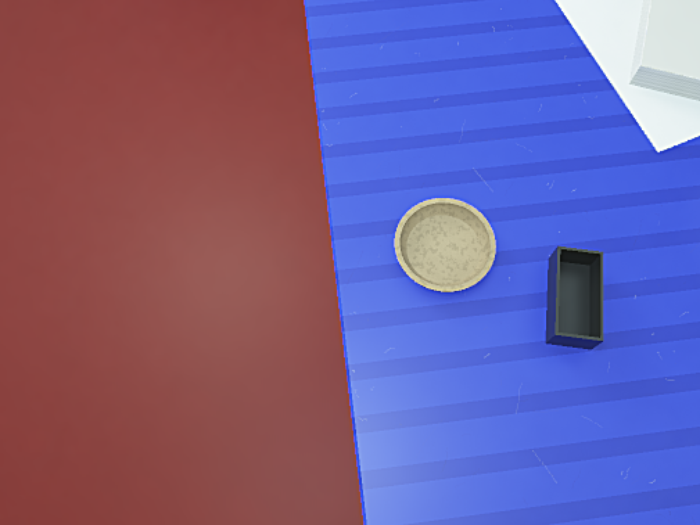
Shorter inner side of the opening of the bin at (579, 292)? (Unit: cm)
3.0
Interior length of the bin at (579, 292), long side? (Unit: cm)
6.4
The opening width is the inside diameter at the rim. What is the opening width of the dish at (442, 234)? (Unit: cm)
6.9
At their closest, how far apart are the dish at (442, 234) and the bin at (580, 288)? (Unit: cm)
4.3
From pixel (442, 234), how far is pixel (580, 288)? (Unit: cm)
11.2
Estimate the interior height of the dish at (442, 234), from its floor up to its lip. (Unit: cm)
1.1
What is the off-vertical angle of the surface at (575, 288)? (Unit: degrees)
90
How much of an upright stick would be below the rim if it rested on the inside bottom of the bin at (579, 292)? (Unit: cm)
2.5
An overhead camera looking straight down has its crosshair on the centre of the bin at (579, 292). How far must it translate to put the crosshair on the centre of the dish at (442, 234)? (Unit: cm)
10.3
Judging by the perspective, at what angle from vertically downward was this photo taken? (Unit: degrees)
21
